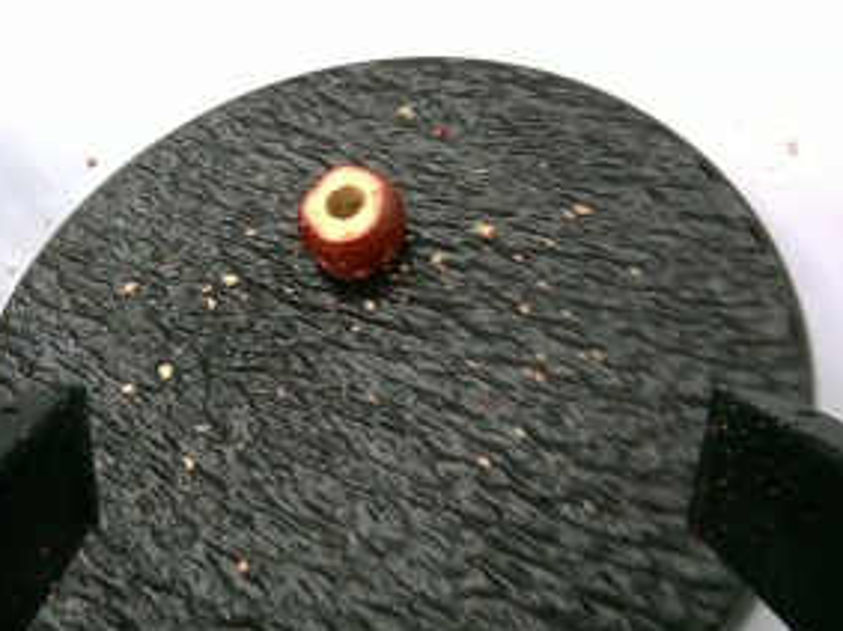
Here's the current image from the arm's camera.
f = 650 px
Of the dark round plate and the red hollowed fruit near 352,227, the shallower in depth is the dark round plate.
The dark round plate near 391,543 and the red hollowed fruit near 352,227 are 8.2cm apart.
The width across the red hollowed fruit near 352,227 works out to 2.9cm.
